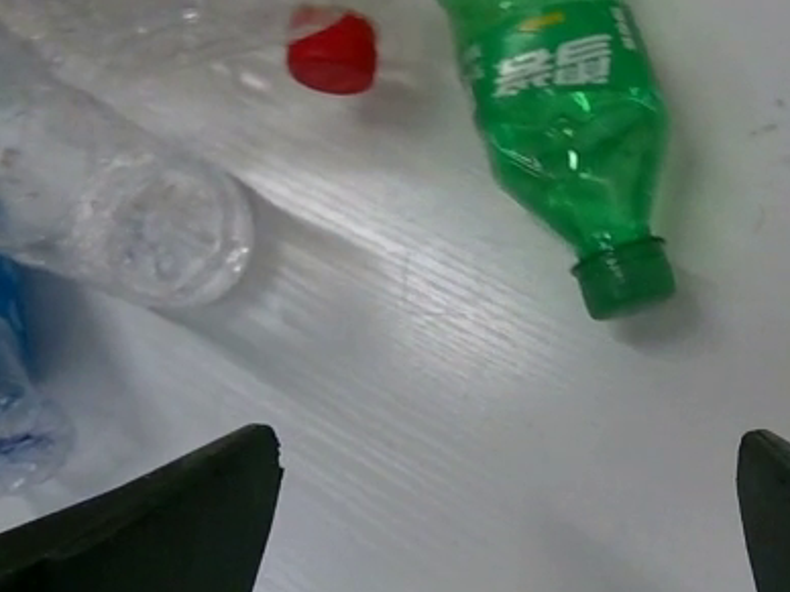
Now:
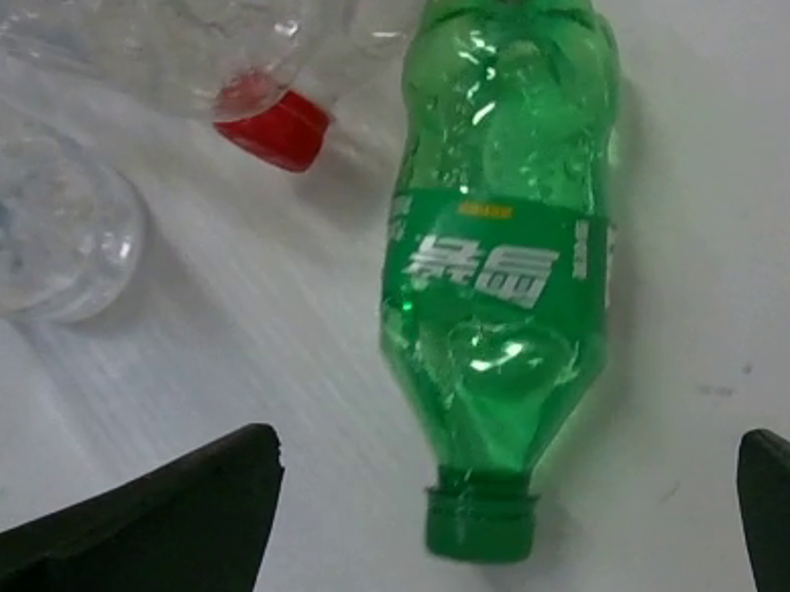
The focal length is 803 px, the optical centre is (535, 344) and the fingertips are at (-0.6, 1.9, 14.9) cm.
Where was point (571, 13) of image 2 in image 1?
out of view
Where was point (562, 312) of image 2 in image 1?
[629, 77]
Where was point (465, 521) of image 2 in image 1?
[618, 267]
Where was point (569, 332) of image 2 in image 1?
[639, 92]
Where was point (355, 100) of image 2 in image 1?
[387, 25]
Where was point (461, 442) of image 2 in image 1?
[586, 215]
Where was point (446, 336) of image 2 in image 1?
[546, 136]
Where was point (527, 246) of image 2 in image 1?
[583, 37]
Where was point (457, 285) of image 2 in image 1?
[541, 88]
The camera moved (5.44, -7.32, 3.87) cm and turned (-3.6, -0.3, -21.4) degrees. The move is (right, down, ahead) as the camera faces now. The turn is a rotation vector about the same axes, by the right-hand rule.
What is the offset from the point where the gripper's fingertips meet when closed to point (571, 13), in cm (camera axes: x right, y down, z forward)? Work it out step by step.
Same point in image 1: out of view, so can't triangulate
Estimated depth ~ 21.7 cm
Right of the camera = (x - centre x) * depth / focal length = (571 - 535) * 21.7 / 803 = 1.0 cm
Down from the camera = (y - centre y) * depth / focal length = (13 - 344) * 21.7 / 803 = -8.9 cm
From the fingertips = (right, down, depth) - fingertips = (1.0, -8.9, 21.7) - (-0.6, 1.9, 14.9) = (1.6, -10.8, 6.8) cm
Is that point where the fingertips would close? no
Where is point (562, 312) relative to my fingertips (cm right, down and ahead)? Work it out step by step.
Same point in image 1: (629, 77)
Lens distortion: small
With the camera's turn undone = (629, 77) rotated by (3.6, 0.3, 21.4) degrees = (738, 76)
Shift in y = 76 - 312 = -236 px
Pixels from centre = 76 - 344 = -268 px
Depth = (focal length * move down - pixels from centre * move ahead) / shift = (803 * (-7.32) - (-268) * 3.87) / (-236) = (-5877.96 - (-1037.16)) / (-236) = -4840.8 / (-236) = 20.5 cm
Right of the camera = (x - centre x) * depth / focal length = (562 - 535) * 20.5 / 803 = 0.7 cm
Down from the camera = (y - centre y) * depth / focal length = (312 - 344) * 20.5 / 803 = -0.8 cm
From the fingertips = (right, down, depth) - fingertips = (0.7, -0.8, 20.5) - (-0.6, 1.9, 14.9) = (1.3, -2.7, 5.6) cm
Is that point where the fingertips would close? no
